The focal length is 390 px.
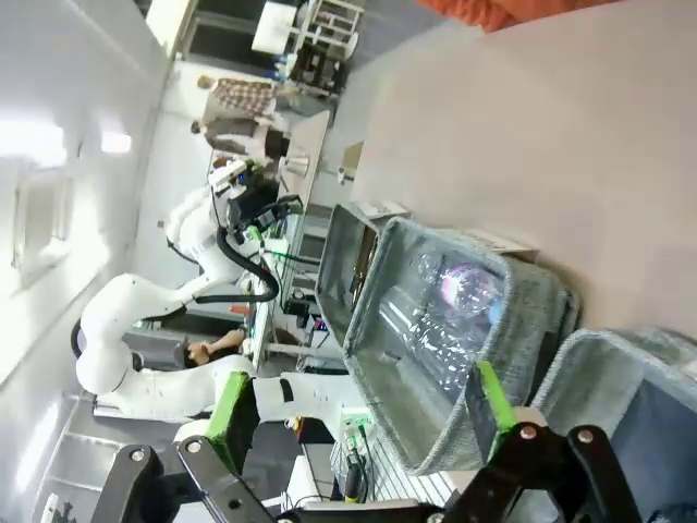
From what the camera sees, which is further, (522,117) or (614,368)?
(522,117)

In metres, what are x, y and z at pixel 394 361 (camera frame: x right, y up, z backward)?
(0.068, -0.137, -0.577)

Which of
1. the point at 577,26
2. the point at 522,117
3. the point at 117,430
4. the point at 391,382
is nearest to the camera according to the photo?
the point at 577,26

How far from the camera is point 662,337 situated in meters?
0.218

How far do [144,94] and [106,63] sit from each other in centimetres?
117.4

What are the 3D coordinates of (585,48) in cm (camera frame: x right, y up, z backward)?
(26.1, 24.4, -33.3)

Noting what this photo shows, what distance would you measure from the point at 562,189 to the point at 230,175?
0.608m

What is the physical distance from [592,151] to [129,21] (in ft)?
13.904

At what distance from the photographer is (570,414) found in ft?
0.907

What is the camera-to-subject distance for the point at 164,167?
4746mm

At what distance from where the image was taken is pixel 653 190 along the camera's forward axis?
258 mm

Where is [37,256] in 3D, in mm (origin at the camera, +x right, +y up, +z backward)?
(-2483, 100, -2459)

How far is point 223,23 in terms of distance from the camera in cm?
426.9

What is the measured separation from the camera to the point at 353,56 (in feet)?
13.899

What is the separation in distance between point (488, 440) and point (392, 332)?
484mm

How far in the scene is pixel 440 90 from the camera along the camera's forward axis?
635 millimetres

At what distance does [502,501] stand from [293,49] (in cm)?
482.8

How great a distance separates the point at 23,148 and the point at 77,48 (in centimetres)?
98.1

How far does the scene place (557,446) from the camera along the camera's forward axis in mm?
93

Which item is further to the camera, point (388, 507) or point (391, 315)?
point (391, 315)

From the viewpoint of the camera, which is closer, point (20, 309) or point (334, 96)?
point (20, 309)

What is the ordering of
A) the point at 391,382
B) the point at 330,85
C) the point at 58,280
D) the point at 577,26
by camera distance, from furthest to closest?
the point at 330,85, the point at 58,280, the point at 391,382, the point at 577,26

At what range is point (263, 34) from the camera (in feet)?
12.820
